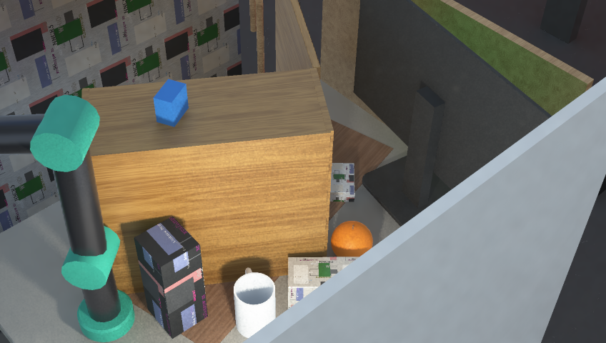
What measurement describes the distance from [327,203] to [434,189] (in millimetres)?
356

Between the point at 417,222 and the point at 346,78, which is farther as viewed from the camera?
the point at 346,78

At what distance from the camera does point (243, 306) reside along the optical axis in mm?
1442

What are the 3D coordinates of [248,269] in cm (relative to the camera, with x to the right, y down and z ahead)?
(-9.7, 17.5, 150.4)

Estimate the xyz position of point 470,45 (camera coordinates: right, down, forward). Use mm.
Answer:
(335, -252, 1692)

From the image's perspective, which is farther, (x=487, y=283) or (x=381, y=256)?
(x=487, y=283)

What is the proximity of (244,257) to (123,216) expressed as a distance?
0.809 feet

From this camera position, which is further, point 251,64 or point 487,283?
point 251,64

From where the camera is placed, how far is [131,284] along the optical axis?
1551 mm

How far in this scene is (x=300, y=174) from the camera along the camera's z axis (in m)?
1.42

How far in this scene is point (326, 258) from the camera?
5.062ft

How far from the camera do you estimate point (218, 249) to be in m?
1.52

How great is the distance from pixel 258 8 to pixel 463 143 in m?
1.79

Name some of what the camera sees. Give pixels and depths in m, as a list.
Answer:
- box (342, 182): 1.740 m
- block (171, 103): 1.328 m

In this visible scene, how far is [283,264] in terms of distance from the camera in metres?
1.58

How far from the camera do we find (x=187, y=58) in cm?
213.9

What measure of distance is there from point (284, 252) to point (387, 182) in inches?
12.79

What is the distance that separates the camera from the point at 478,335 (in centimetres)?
150.5
